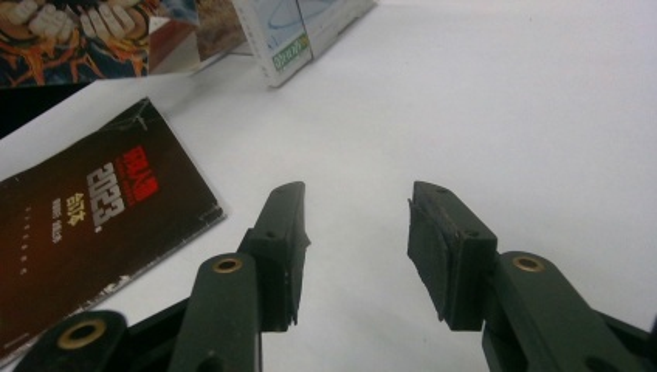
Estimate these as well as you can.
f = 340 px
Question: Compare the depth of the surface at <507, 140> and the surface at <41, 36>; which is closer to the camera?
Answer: the surface at <507, 140>

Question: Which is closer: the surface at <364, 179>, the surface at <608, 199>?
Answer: the surface at <608, 199>

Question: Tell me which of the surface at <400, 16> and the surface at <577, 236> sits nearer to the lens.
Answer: the surface at <577, 236>

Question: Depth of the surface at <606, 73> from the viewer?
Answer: ~21.4 centimeters

